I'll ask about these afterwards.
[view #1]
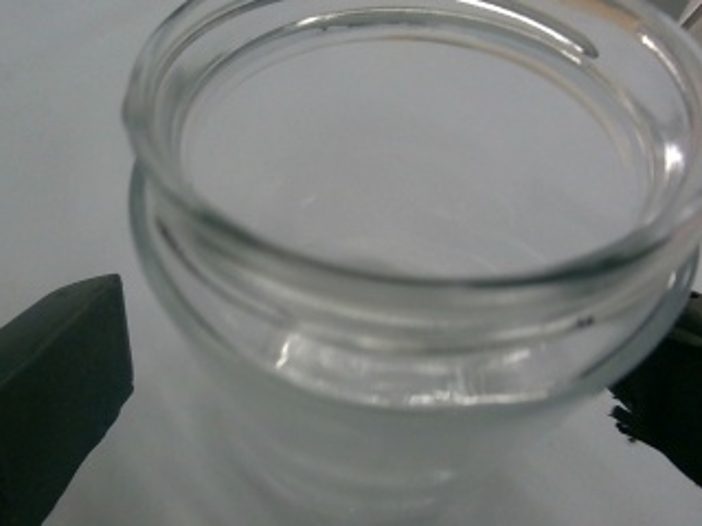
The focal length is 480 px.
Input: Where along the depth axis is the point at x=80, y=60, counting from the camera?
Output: About 9.6 inches.
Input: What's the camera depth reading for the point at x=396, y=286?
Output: About 6.3 inches.
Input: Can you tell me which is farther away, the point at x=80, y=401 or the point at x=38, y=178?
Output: The point at x=38, y=178.
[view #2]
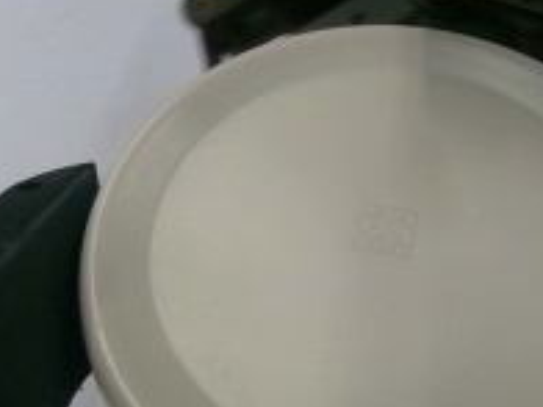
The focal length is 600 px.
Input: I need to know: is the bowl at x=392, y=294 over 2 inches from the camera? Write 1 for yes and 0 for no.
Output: 1
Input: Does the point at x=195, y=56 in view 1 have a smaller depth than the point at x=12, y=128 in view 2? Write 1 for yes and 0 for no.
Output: 1
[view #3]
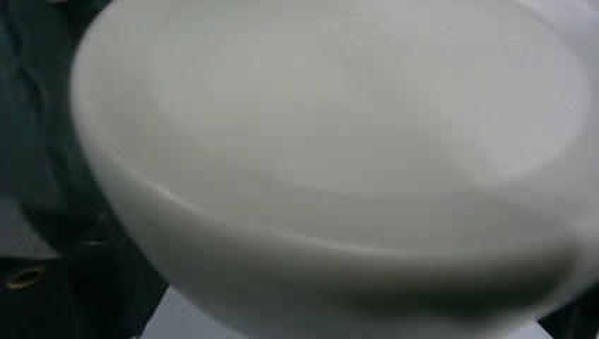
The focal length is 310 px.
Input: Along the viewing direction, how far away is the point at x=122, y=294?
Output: About 2.4 inches.
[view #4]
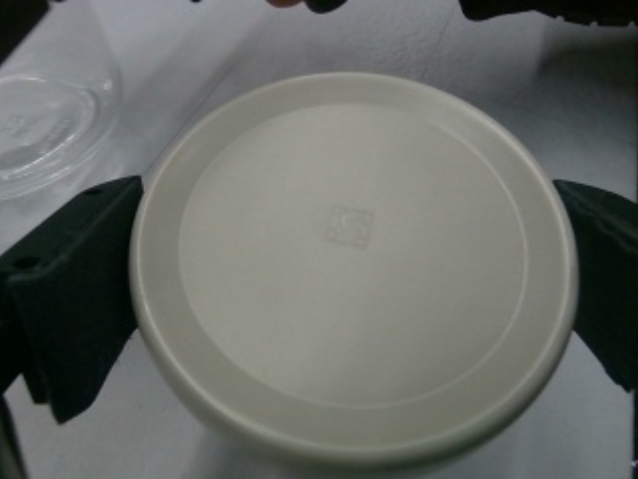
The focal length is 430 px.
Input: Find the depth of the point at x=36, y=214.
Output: About 6.8 inches.
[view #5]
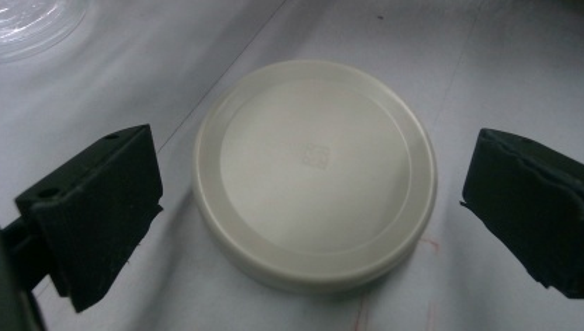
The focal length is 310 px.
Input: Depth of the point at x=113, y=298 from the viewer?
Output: About 3.8 inches.
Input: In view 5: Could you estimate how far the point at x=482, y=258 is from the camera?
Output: About 4.4 inches.
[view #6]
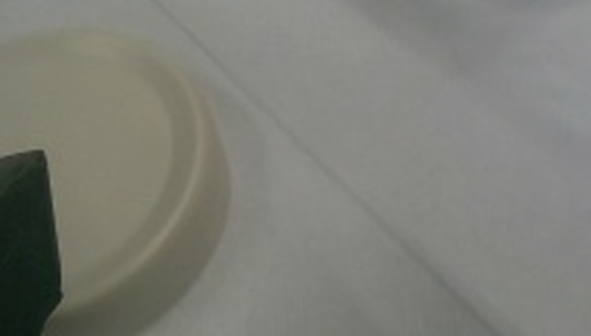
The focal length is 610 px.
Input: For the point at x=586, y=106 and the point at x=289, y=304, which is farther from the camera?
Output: The point at x=586, y=106.
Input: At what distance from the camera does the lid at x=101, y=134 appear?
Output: About 5.7 inches.
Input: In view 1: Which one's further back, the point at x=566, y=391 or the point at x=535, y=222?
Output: The point at x=535, y=222.
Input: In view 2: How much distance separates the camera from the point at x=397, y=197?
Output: About 3.3 inches.
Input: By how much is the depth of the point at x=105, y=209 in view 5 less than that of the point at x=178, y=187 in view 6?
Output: 2.8 inches.
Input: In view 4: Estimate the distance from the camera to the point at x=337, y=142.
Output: About 3.5 inches.
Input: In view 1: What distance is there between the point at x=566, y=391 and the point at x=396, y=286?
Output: About 2.3 inches.
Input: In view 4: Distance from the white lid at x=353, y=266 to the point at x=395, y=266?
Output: About 0.3 inches.
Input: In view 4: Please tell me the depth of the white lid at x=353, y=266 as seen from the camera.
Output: About 3.1 inches.
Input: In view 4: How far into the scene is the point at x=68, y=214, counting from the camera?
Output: About 3.0 inches.
